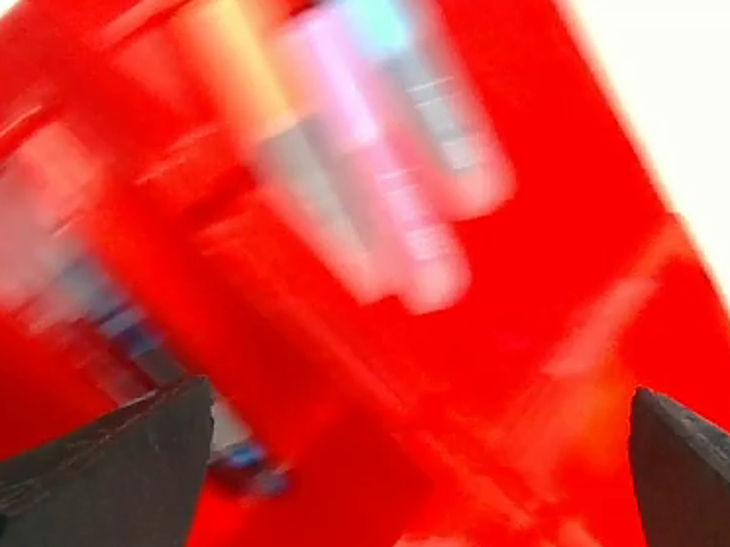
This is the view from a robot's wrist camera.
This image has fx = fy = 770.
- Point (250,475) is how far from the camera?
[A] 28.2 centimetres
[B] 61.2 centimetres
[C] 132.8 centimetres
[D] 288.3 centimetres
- A
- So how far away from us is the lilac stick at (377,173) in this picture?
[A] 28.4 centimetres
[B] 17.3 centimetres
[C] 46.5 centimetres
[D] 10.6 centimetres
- A
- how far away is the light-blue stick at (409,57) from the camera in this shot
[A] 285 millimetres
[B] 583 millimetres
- A
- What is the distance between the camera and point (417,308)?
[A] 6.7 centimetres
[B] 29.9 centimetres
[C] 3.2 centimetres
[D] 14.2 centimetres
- B
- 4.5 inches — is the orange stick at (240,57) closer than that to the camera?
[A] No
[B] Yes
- A
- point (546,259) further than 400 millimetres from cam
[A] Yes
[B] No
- B
